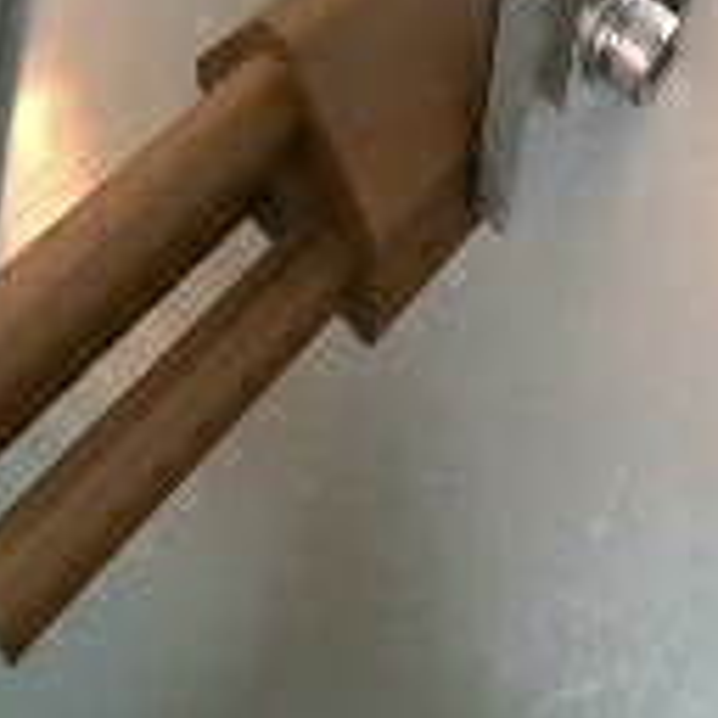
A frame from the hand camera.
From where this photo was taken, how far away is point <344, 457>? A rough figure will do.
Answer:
Somewhere near 0.23 m.
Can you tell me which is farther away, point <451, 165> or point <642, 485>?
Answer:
That's point <642, 485>.
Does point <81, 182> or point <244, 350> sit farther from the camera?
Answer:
Point <81, 182> is deeper.
